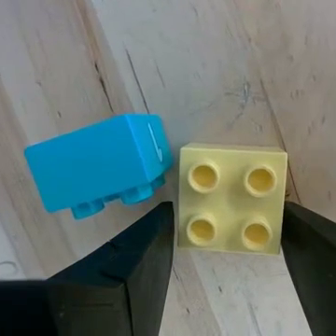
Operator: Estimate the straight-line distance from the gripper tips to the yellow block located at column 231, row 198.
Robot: Estimated at 2.7 centimeters.
